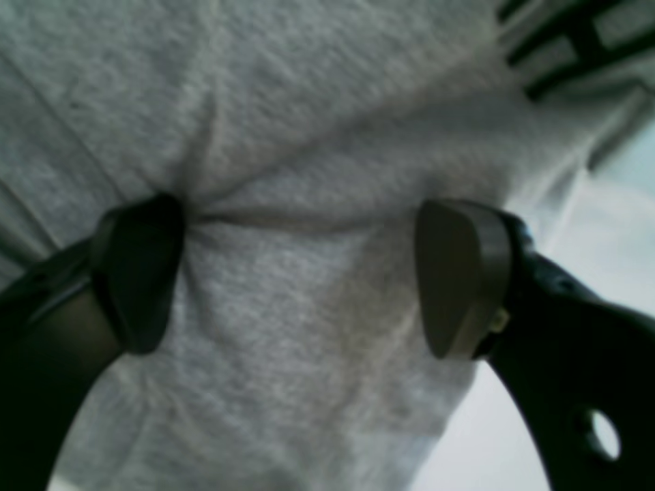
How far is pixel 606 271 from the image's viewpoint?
0.133 meters

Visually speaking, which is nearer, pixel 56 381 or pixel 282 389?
pixel 56 381

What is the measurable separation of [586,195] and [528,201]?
0.093ft

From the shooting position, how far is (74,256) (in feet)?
0.249

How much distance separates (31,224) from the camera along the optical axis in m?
0.096

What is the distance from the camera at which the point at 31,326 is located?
5.9 centimetres

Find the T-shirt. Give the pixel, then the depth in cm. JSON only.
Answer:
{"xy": [297, 103], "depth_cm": 9.7}

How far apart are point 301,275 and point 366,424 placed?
4.9 centimetres

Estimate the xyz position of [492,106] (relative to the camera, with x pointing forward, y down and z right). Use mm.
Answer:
(106, -39, 45)

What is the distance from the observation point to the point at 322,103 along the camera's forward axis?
0.098 metres

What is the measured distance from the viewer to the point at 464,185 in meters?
0.107

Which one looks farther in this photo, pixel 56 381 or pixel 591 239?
pixel 591 239

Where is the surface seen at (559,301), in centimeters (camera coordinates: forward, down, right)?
(6.9, 1.0, 4.1)

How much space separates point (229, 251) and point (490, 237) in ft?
0.217

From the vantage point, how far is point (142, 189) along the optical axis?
98mm

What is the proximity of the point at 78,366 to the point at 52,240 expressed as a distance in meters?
0.044

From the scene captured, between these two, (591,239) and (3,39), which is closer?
(3,39)

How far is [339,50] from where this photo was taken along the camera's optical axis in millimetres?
97
